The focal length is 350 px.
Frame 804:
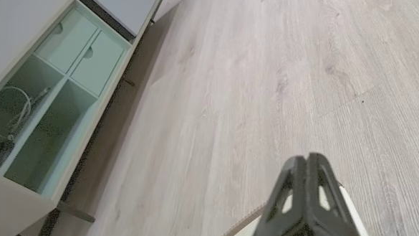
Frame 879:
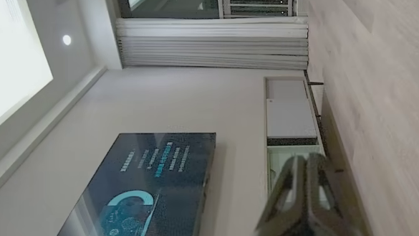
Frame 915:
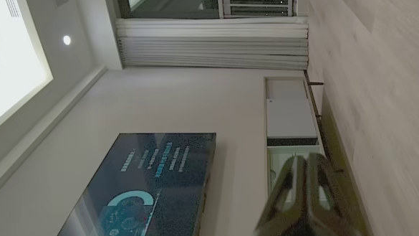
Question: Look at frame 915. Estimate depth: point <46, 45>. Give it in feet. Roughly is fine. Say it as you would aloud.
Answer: Thirteen feet

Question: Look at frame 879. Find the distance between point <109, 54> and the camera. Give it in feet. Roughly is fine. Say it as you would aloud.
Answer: Fifteen feet

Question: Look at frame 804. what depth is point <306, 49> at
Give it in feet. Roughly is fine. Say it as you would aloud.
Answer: Four feet

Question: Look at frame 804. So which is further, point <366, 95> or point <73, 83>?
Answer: Point <73, 83>

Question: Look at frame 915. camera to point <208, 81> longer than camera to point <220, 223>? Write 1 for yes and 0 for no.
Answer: 1

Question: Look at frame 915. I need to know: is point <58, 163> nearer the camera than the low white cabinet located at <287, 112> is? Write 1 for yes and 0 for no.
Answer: 0

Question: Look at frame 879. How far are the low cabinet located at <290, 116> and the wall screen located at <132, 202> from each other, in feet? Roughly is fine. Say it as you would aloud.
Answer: Four feet

